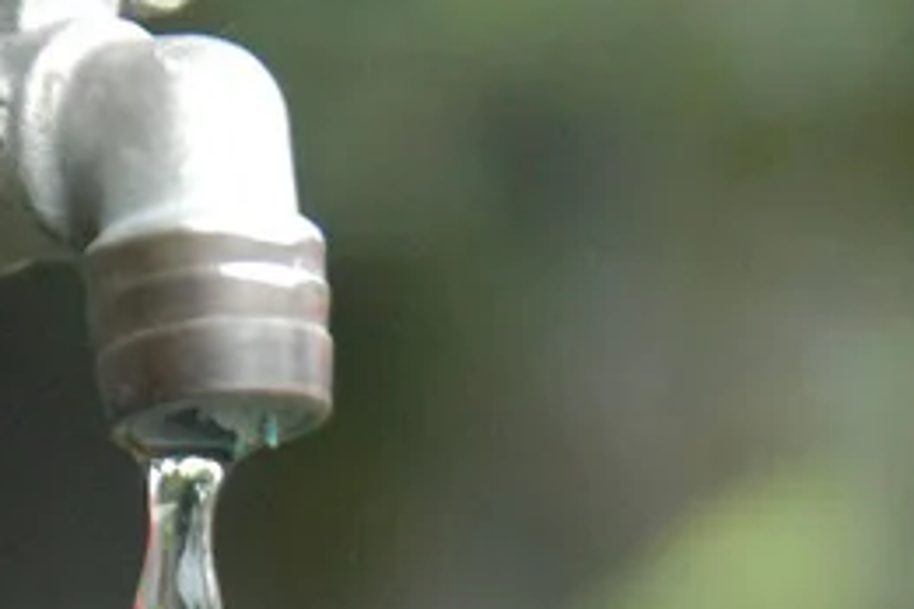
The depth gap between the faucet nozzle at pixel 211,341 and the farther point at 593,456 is 0.185 meters.
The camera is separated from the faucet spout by 0.326 meters.
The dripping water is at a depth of 0.357 meters.
